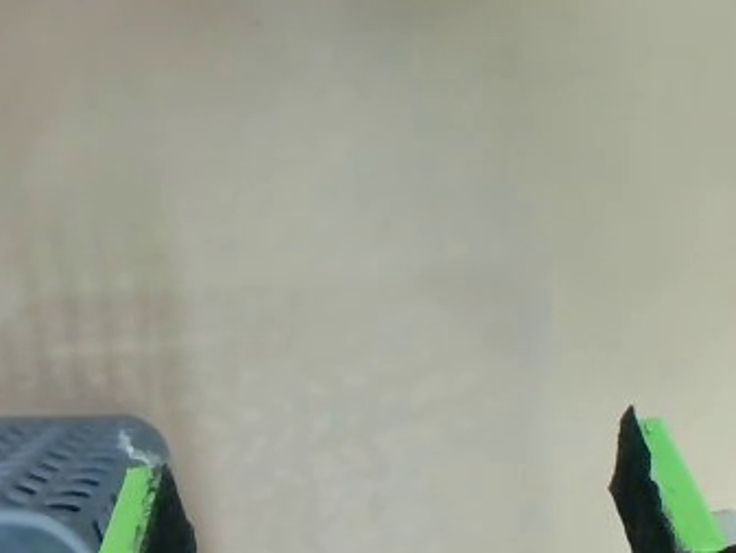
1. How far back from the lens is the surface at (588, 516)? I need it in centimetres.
34.4 cm
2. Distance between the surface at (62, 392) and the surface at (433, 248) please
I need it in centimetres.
17.3 cm
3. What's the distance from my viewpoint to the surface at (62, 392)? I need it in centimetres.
32.9 cm
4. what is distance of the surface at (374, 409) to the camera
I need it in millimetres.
334 mm
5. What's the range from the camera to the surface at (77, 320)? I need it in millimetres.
325 mm
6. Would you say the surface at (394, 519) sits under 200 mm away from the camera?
No
